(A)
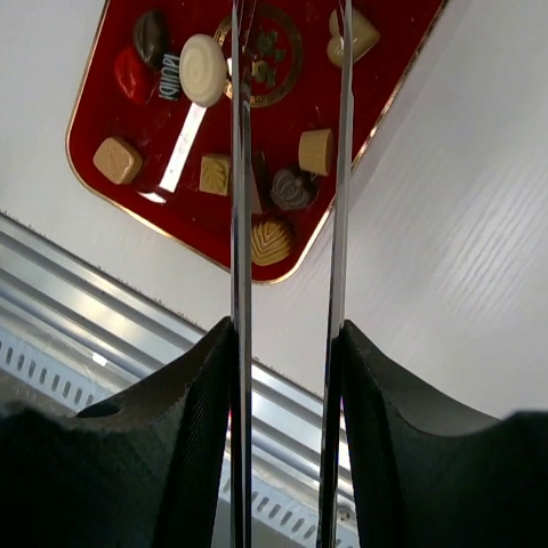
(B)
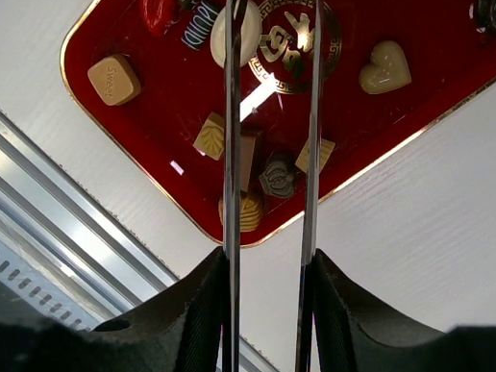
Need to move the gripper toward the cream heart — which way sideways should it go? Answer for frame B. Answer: right
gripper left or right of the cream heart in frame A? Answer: left
